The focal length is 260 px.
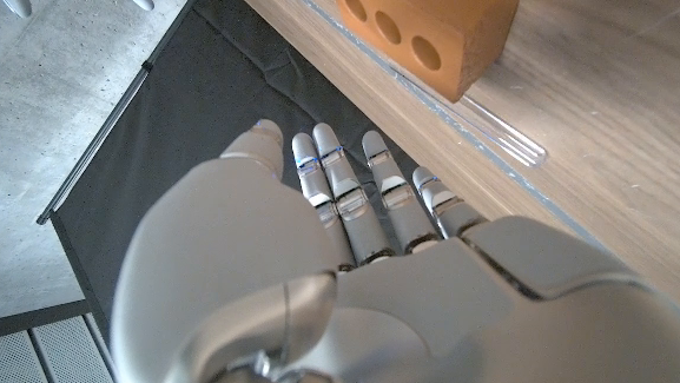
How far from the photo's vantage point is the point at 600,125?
0.440 feet

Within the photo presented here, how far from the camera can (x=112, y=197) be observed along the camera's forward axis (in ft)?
2.60

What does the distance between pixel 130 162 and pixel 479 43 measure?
0.96 meters

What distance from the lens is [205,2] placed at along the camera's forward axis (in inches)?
30.81

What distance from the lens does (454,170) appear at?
0.38 meters

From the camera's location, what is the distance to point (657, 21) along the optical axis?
0.288 feet

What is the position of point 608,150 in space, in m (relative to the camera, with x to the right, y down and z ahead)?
(0.148, -0.021, 0.142)

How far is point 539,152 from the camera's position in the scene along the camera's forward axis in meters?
0.19

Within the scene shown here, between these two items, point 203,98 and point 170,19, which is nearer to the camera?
point 203,98

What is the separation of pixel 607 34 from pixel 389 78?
0.732 feet

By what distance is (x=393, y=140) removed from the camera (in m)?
0.54

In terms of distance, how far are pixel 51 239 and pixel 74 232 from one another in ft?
1.24

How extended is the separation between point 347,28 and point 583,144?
0.807 ft

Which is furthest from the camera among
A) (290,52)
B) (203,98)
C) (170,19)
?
(170,19)

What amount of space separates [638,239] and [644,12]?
0.524ft

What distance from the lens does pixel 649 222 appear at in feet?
0.51

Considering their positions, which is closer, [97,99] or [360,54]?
[360,54]

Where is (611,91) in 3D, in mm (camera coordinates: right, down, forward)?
(123, -42, 117)

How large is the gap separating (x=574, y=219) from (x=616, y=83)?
14.9cm

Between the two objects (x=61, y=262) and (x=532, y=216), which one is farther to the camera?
(x=61, y=262)

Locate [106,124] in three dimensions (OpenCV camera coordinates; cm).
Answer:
(-74.8, -19.8, 85.4)

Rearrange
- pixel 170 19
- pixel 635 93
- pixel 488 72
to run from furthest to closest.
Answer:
pixel 170 19 → pixel 488 72 → pixel 635 93

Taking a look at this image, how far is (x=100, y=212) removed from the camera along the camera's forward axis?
2.618 feet
